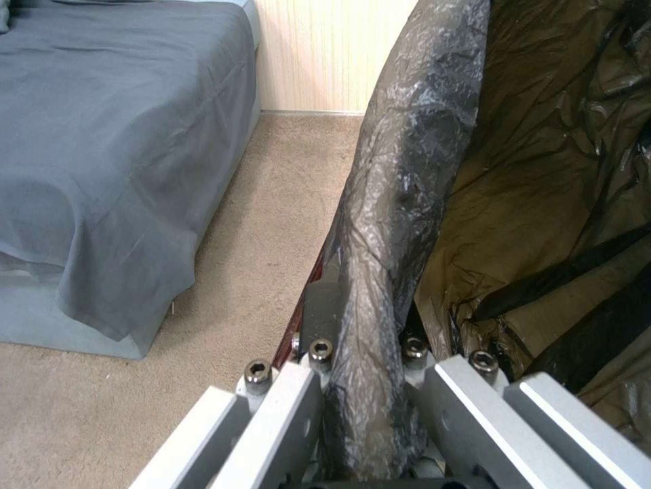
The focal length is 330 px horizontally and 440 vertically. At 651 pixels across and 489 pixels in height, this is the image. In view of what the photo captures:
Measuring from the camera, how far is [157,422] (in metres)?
0.529

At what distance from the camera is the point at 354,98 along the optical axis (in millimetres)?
1076

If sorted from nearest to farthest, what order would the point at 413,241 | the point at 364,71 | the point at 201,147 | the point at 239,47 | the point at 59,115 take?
1. the point at 413,241
2. the point at 59,115
3. the point at 201,147
4. the point at 239,47
5. the point at 364,71

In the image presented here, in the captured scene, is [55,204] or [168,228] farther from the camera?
[168,228]

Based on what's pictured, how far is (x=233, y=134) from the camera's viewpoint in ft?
2.539

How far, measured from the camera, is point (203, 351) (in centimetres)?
60.4

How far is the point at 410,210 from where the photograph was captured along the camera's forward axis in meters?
0.126

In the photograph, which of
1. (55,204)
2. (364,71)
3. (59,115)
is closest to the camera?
(55,204)

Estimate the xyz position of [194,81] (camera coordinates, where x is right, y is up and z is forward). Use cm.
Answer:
(-23.8, 22.9, 60.6)

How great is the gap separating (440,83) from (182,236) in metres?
0.488

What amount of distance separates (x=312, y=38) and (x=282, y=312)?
2.186 ft

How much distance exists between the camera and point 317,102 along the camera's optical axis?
1100 millimetres

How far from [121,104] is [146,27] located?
1.087ft

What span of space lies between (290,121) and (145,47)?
0.487 m

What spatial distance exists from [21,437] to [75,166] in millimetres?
363

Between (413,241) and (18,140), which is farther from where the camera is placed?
(18,140)

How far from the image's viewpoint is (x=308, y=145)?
1.000 metres

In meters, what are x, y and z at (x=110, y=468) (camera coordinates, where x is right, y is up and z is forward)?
(-0.320, -0.247, 0.491)

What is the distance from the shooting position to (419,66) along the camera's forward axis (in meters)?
0.139

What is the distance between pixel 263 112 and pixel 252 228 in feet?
1.506

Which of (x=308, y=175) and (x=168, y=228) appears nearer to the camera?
(x=168, y=228)

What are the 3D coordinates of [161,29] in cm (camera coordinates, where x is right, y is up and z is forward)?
(-36.6, 36.8, 73.8)

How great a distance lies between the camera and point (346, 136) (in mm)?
1019
